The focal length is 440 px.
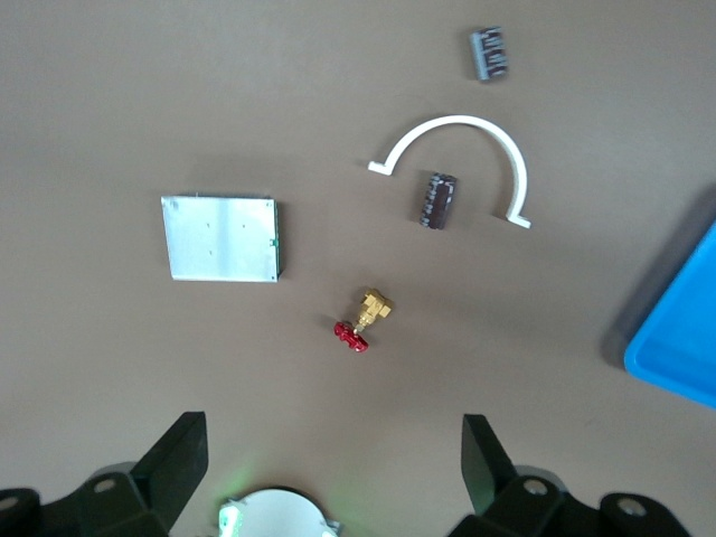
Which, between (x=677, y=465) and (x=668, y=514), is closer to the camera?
(x=668, y=514)

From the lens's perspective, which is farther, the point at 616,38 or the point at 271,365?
the point at 271,365

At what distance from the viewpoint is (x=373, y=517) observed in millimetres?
689

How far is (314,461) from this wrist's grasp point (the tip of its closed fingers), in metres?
0.541

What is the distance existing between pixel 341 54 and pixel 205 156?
0.638 feet

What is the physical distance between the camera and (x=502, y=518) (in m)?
0.089

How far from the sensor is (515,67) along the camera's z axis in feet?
1.534

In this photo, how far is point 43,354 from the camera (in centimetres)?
60.2

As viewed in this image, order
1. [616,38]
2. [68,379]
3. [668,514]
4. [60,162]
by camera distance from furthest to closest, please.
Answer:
[68,379]
[60,162]
[616,38]
[668,514]

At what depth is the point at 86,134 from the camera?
0.502m

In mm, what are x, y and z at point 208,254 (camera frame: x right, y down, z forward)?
(-179, -22, 507)

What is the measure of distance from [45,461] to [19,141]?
0.482m

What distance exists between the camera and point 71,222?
538 mm

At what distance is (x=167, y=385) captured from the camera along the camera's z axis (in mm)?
615

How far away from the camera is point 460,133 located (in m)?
0.492

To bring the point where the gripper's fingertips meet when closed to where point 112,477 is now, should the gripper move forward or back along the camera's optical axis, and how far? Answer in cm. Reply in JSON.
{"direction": "back", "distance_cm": 5.9}

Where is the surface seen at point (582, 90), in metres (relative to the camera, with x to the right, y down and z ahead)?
(0.243, -0.202, 0.473)

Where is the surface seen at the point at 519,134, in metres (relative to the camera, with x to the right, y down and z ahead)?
(0.179, -0.157, 0.490)

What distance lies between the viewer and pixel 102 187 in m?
0.523

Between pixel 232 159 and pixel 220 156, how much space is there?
1.3 cm

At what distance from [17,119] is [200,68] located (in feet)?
0.744

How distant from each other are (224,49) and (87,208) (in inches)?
10.14

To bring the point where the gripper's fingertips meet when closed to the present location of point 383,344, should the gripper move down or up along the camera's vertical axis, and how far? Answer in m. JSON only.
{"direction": "down", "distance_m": 0.033}

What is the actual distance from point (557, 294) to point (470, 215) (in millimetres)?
157

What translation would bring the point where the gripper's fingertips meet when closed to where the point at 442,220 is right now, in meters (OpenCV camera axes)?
(0.104, -0.123, 0.340)

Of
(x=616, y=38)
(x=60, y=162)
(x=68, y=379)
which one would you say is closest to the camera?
(x=616, y=38)

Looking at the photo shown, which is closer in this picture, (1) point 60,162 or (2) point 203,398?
(1) point 60,162
